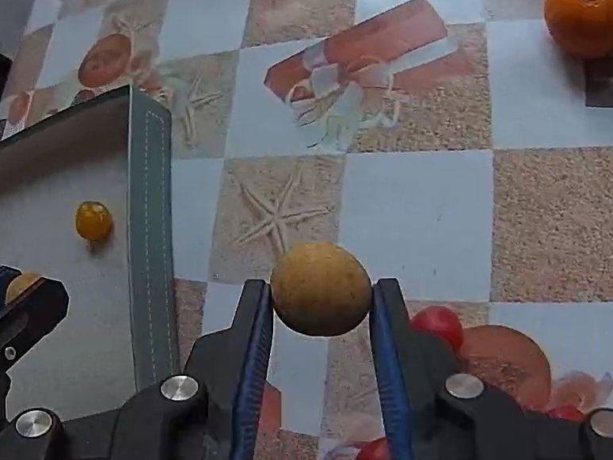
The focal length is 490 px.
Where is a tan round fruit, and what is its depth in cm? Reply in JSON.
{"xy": [319, 284], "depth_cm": 11.2}
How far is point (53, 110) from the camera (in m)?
0.320
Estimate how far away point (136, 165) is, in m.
0.230
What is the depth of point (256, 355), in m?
0.091
